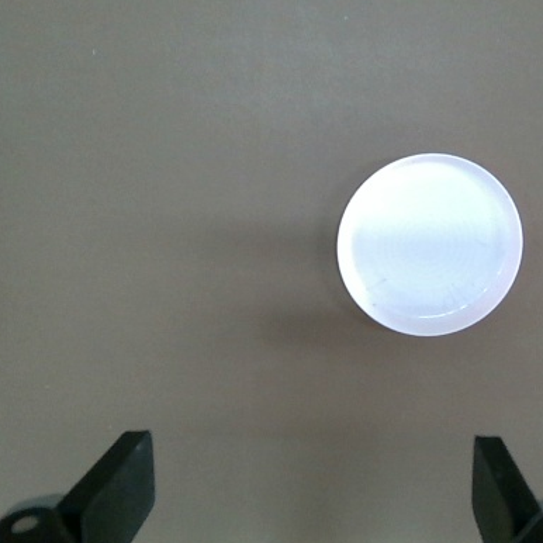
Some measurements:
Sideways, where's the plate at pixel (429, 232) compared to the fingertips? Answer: Probably 91mm right.
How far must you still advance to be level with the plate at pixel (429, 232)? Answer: Approximately 395mm.
